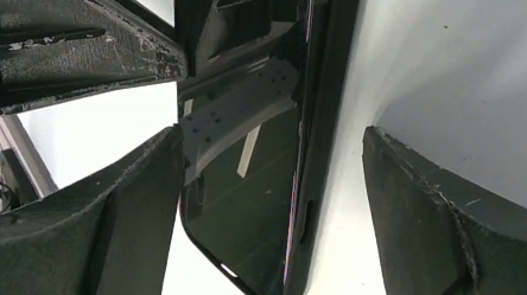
what depth is the black phone near <267, 0> at
Give it in inches. Say it as you would aloud.

six inches

Would the tool's pointing direction hit within 2 inches of the black phone near <267, 0>?

yes

